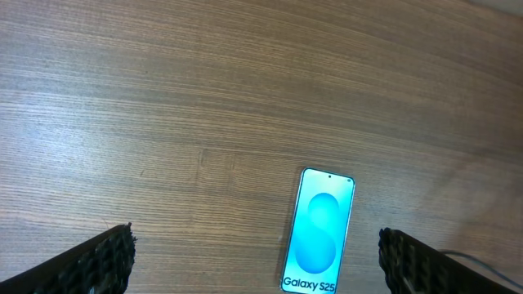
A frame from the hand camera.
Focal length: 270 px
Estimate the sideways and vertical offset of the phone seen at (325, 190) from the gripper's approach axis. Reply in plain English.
You'd move 7.7 cm right and 11.6 cm down.
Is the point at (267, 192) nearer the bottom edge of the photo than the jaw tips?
No.
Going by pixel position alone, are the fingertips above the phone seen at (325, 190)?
No.
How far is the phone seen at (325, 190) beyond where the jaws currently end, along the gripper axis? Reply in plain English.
About 19.5 cm along the axis.
